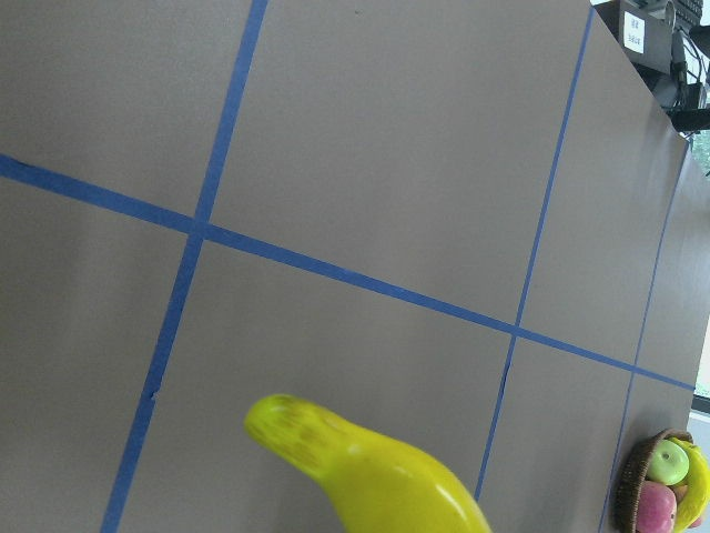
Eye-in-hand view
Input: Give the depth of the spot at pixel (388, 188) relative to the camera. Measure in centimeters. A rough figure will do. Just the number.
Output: 42
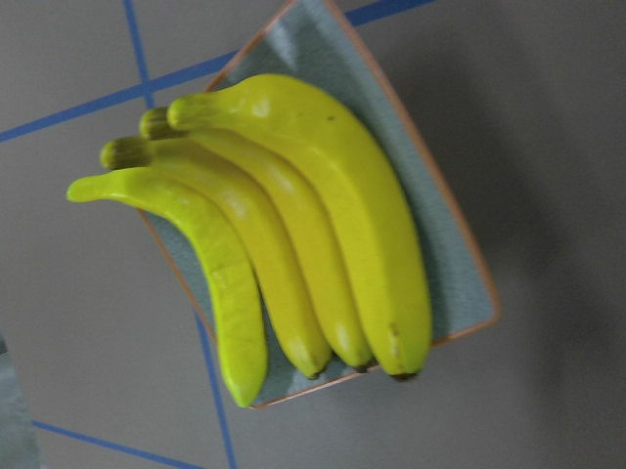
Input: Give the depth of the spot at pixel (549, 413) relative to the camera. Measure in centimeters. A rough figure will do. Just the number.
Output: 30
